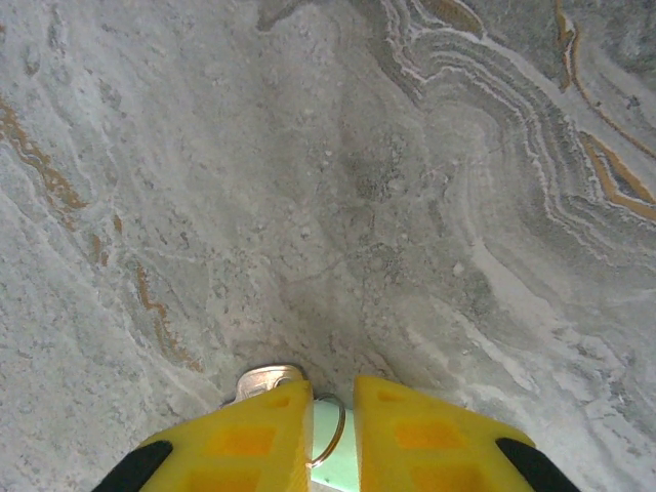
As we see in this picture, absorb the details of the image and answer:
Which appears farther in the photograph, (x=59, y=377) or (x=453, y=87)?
(x=59, y=377)

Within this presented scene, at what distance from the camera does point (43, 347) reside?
0.117m

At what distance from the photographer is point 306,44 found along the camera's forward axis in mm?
92

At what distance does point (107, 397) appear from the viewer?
11.6 centimetres

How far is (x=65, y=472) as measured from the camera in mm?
122

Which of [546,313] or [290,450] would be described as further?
[546,313]

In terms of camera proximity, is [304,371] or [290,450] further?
[304,371]

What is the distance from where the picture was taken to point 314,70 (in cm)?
9.3

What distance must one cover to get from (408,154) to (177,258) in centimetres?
6.4

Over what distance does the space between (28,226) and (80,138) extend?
1.19 inches

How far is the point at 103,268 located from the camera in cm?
10.9

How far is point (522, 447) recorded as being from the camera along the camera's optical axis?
61mm

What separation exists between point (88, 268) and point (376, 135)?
0.086 metres

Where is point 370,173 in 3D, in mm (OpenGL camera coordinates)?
(10, 17, -94)

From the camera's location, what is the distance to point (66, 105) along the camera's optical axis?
10.4 centimetres

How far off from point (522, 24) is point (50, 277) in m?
0.136

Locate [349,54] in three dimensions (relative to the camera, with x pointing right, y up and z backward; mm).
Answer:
(4, 44, -91)
